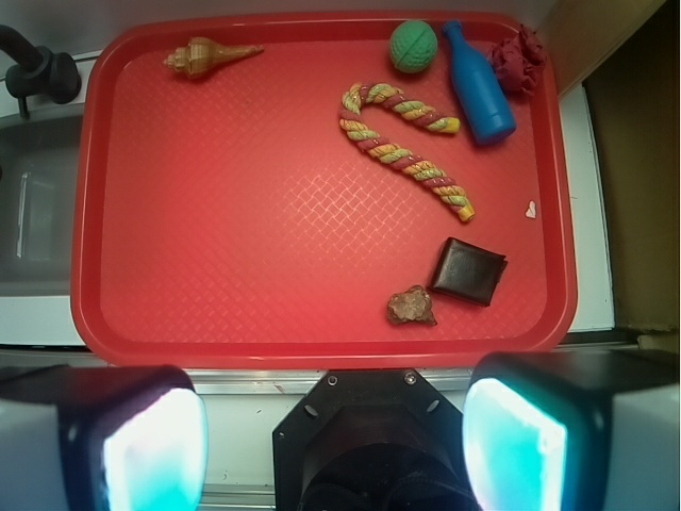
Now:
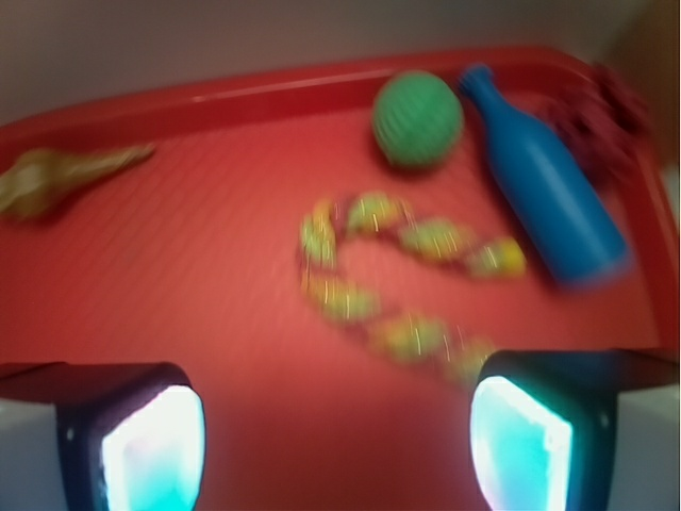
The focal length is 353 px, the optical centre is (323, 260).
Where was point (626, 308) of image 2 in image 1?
[521, 165]
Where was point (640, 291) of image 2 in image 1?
[532, 158]
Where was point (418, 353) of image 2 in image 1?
[395, 167]
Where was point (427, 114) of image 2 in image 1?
[416, 41]
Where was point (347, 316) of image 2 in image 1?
[360, 144]
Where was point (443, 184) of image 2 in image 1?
[424, 85]
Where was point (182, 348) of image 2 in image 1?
[271, 151]
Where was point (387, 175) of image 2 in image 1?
[393, 76]
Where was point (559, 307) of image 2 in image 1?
[478, 157]
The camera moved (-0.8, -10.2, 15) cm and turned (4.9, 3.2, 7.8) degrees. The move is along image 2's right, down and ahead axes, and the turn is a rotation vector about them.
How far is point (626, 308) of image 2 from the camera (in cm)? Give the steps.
Same point in image 1: (521, 165)
Lens distortion: too large to triangulate
Depth by eye: about 16.5 cm
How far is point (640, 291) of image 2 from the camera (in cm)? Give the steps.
Same point in image 1: (532, 158)
Lens distortion: too large to triangulate
Depth by eye: about 16.6 cm
